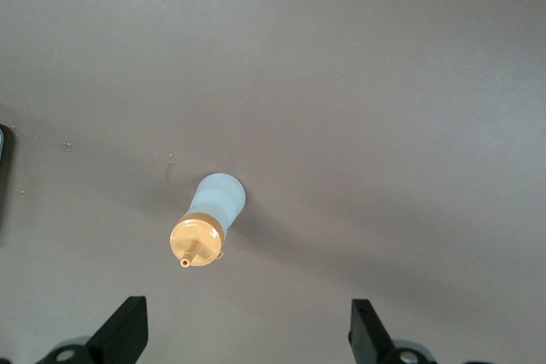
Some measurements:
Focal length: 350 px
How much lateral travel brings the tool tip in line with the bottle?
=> Left 6.5 centimeters
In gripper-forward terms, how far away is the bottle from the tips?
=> 18.6 centimeters
